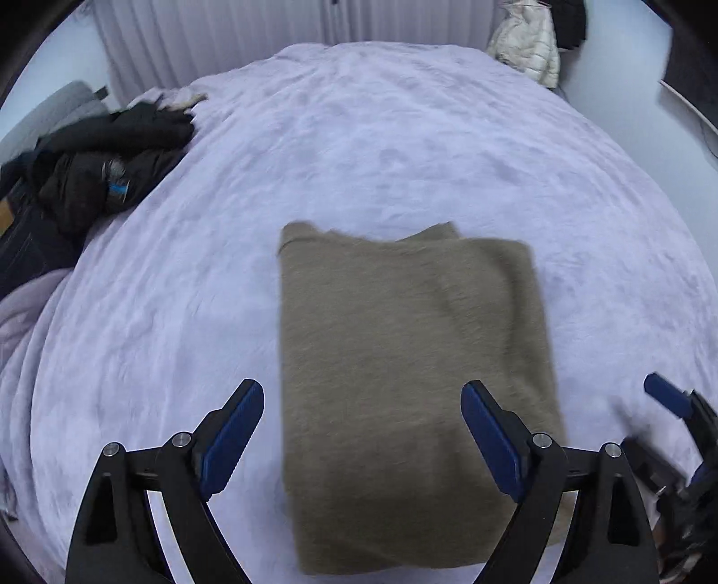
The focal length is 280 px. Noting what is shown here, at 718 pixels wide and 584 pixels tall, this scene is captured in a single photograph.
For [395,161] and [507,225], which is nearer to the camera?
[507,225]

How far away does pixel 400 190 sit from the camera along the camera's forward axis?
306 mm

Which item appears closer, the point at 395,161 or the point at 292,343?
the point at 292,343

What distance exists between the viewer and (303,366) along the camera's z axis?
18.5 centimetres

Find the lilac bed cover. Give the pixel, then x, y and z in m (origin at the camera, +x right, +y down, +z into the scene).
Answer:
[359,158], at (-0.002, -0.203, 0.342)

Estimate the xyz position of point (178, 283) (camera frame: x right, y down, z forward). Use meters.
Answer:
(-0.211, -0.026, 0.270)

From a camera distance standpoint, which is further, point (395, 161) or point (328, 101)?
point (328, 101)

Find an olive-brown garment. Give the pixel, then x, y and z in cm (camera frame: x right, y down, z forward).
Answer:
(404, 360), at (3.0, 3.7, 18.6)

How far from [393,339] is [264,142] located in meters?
0.39

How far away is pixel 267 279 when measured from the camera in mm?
262

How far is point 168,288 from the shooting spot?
0.27 meters

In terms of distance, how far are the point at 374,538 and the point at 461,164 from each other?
0.41m

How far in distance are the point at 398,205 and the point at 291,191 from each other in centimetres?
13.3

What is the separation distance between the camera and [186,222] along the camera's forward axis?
0.31 m

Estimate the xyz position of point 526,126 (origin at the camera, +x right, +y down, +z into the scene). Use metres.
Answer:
(0.325, -0.351, 0.383)

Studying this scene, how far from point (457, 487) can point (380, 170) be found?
34.6cm

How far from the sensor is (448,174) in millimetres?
312

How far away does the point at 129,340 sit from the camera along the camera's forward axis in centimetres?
24.1

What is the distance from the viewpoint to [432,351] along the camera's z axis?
0.19m

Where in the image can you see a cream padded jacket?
(529, 45)
